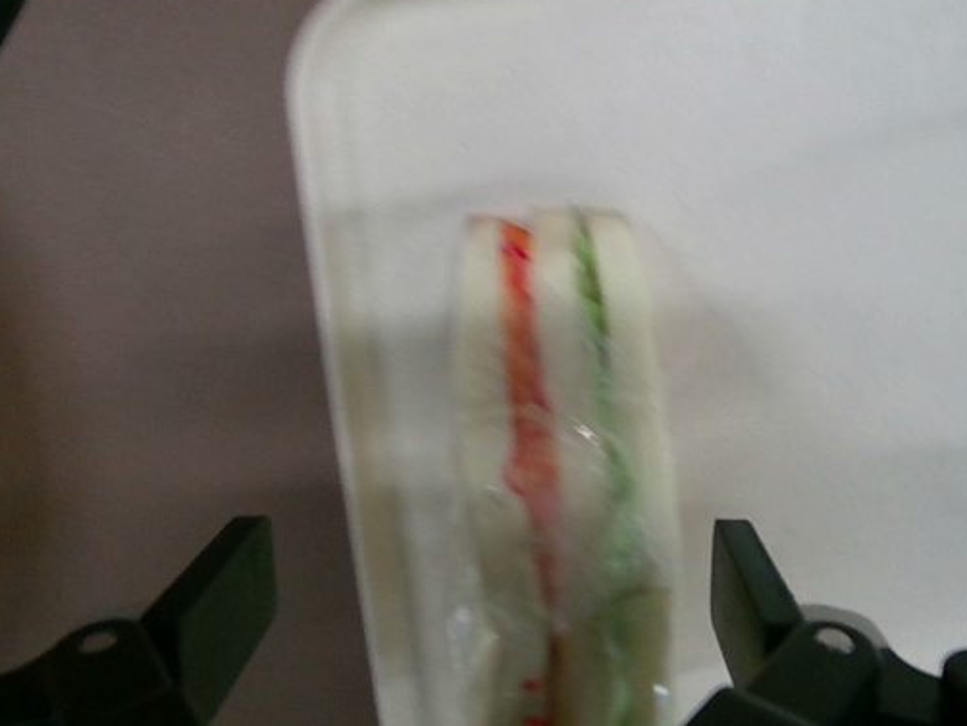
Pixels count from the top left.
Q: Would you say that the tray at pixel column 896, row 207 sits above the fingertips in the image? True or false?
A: True.
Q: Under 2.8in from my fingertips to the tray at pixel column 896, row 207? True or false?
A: False.
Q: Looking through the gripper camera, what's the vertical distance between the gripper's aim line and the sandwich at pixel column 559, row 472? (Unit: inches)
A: up 0.4
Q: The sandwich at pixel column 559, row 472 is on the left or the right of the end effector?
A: right
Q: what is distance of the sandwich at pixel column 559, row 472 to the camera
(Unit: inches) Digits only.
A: 6.5
